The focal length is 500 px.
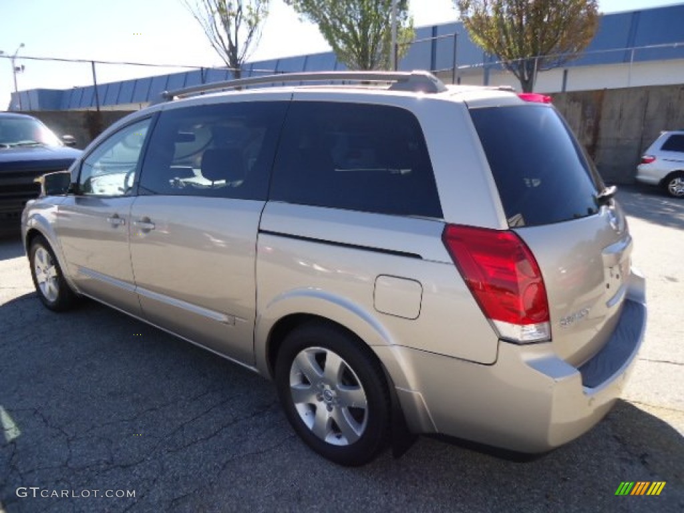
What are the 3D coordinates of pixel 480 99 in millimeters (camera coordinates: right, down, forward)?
(610, -692, 2201)

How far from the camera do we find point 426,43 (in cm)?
2336

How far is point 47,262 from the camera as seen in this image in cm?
449

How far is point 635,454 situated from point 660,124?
13259 mm

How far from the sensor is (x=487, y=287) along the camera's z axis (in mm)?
1881

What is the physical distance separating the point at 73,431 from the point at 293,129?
6.78 ft

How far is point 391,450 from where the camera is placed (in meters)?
2.53

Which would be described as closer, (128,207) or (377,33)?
(128,207)

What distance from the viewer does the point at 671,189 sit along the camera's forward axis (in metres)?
11.6

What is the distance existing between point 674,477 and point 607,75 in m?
21.0

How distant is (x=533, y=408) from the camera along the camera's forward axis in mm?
1864

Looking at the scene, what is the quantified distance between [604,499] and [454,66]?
1747 cm

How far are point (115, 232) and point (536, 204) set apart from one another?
276cm

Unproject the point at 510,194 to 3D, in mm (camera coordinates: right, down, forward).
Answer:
(669, -248, 1982)

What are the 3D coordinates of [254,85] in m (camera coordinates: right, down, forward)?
(-0.55, -1.08, 3.14)

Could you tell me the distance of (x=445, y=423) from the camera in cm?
208

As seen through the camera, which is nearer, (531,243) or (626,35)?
(531,243)

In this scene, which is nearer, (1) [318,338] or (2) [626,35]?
(1) [318,338]

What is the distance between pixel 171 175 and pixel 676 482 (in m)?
3.21

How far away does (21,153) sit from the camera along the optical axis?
7.53m

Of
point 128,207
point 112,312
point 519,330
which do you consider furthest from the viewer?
point 112,312

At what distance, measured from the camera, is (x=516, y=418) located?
1907 mm

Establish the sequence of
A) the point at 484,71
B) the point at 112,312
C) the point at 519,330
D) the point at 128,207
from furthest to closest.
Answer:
the point at 484,71 → the point at 112,312 → the point at 128,207 → the point at 519,330
